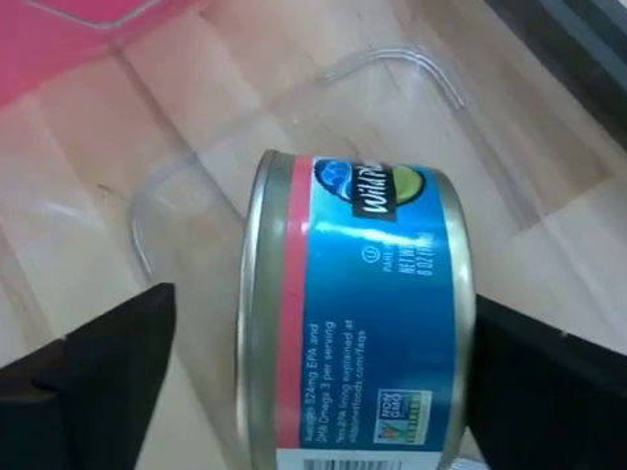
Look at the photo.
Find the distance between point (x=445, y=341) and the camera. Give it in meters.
0.083 meters.

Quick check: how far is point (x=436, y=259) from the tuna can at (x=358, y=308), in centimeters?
1.8 centimeters.

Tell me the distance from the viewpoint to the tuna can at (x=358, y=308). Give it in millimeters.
81 millimeters.

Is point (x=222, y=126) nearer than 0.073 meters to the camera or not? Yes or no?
No.

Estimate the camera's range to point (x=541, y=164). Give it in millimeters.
166 millimeters.

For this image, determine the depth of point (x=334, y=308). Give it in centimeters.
8.1 centimeters.

